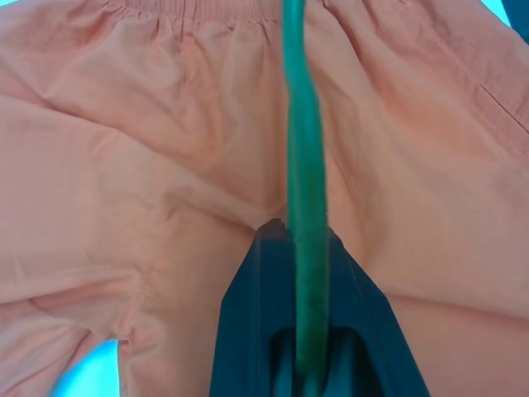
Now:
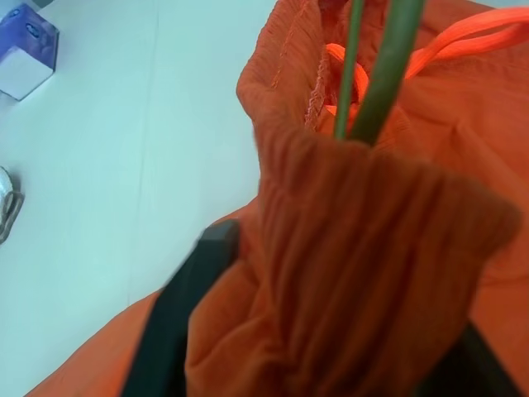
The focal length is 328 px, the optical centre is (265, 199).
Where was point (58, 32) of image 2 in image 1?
out of view
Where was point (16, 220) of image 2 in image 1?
out of view
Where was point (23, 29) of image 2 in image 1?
out of view
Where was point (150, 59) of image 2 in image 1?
out of view
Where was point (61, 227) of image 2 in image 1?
out of view
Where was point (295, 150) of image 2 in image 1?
moved
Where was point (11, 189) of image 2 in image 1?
out of view
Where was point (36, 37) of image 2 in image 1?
out of view
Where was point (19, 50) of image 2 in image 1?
out of view
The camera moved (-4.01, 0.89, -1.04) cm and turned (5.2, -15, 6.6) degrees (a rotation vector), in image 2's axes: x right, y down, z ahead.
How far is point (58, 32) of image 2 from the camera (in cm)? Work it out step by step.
Match in image 1: out of view, so can't triangulate
Depth ~ 56.6 cm
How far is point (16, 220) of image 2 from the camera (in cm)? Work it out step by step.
Match in image 1: out of view, so can't triangulate
Depth ~ 39.4 cm
